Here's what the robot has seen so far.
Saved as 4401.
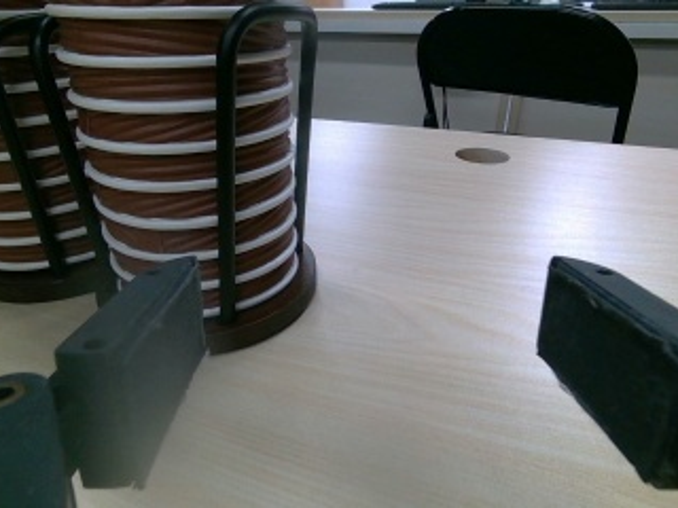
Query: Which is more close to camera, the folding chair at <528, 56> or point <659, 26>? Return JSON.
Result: {"value": "folding chair at <528, 56>"}
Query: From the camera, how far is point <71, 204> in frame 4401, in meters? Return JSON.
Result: {"value_m": 0.22}
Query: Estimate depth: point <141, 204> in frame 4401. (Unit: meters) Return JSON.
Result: {"value_m": 0.17}
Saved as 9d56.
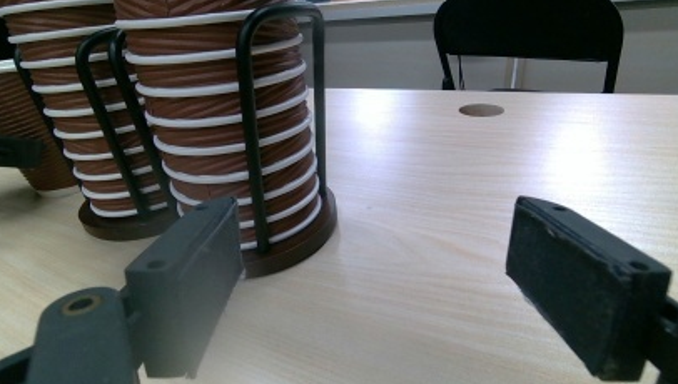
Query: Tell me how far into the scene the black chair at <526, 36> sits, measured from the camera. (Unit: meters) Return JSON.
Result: {"value_m": 0.85}
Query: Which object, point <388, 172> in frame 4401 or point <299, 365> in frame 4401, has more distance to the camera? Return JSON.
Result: {"value": "point <388, 172> in frame 4401"}
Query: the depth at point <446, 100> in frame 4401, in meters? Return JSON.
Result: {"value_m": 1.49}
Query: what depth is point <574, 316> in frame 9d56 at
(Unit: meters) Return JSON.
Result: {"value_m": 0.07}
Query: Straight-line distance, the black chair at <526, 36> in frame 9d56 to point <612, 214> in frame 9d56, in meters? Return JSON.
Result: {"value_m": 0.79}
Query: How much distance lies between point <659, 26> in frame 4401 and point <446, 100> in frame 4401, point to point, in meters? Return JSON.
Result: {"value_m": 0.58}
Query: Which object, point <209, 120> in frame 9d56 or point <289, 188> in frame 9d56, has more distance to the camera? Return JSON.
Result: {"value": "point <289, 188> in frame 9d56"}
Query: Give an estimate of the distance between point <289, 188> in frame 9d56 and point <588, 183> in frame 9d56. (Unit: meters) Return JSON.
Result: {"value_m": 0.22}
